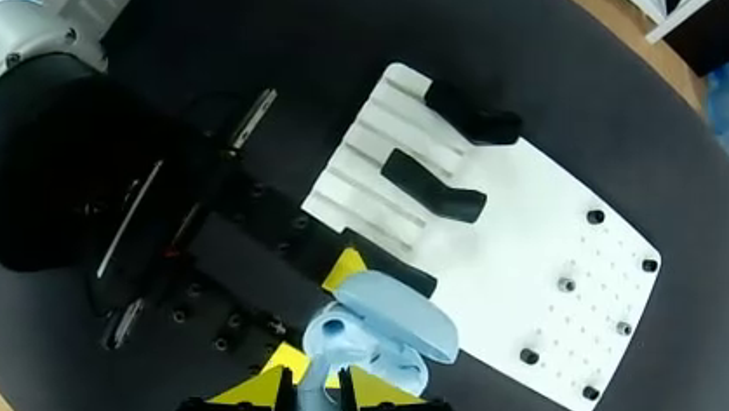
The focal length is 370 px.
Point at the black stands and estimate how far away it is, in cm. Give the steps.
Pixel: (432, 188)
Edge pixels: (383, 164), (478, 214)
Size in pixels = sqrt((478 - 383)**2 + (214 - 164)**2) = 107 px
Physical size ~ 6.6 cm
Distance from the camera = focal length * physical size / size in pixels = 370 * 6.6 / 107 = 22.8 cm
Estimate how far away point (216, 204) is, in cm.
13.8
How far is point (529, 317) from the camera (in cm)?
23.8
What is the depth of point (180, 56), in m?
0.267
